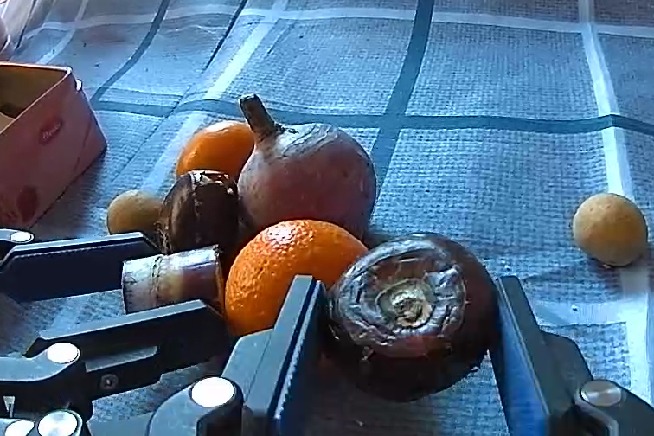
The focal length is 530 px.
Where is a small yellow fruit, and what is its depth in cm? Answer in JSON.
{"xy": [609, 227], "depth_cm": 16.8}
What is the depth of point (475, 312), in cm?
10.1
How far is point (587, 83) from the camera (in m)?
0.265
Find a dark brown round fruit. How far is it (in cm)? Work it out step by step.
Location: (412, 312)
Opposite edges: (348, 375), (476, 258)
Apparent span = sqrt((476 - 348)^2 + (375 - 258)^2) = 173 px
Actual span: about 3.7 cm
Distance from the camera = focal length * actual span / apparent span = 530 * 3.7 / 173 = 11.3 cm
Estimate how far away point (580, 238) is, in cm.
17.6
